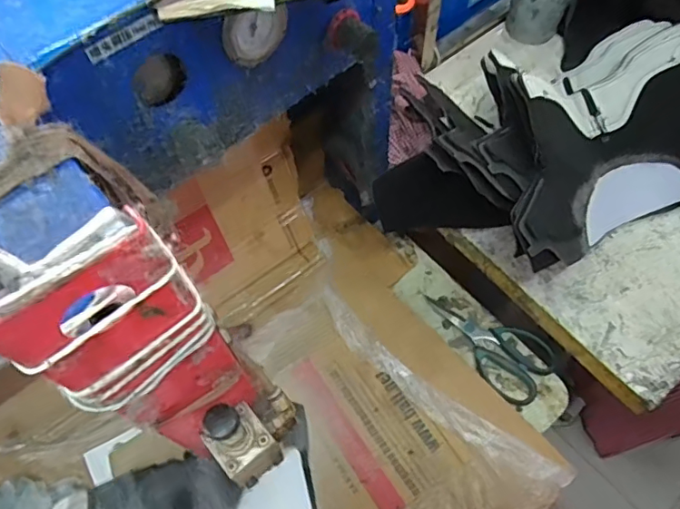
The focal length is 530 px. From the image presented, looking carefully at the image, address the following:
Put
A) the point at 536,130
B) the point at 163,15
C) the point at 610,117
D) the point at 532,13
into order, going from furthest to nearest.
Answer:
the point at 532,13 → the point at 610,117 → the point at 536,130 → the point at 163,15

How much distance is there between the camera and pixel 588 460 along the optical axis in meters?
1.192

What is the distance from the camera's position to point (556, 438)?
1218mm

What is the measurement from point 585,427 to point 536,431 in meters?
0.699

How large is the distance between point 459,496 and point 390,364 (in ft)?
0.563

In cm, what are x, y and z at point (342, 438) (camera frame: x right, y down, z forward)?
(0.4, 22.1, 62.3)

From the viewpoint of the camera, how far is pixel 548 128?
1.967ft

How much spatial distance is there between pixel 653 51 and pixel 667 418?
34.42 inches

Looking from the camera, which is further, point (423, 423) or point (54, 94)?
point (423, 423)

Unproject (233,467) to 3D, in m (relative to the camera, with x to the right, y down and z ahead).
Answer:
(-0.065, 0.132, 0.321)

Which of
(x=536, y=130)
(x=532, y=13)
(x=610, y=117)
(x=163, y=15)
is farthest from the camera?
(x=532, y=13)

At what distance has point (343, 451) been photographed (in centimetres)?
61.7

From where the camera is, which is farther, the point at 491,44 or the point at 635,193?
the point at 491,44

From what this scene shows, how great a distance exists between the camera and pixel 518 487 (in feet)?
1.949

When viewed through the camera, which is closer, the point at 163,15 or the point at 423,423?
the point at 163,15

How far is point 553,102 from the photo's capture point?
61.5 cm

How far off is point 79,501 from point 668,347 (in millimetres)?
632

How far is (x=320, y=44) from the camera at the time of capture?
457 millimetres

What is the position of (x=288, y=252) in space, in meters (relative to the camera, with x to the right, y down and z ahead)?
(-0.070, 0.000, 0.732)

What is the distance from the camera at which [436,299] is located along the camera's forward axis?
0.718 m

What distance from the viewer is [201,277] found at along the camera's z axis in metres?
0.662

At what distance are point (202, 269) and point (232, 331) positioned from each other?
0.093m

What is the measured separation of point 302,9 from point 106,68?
0.160 m
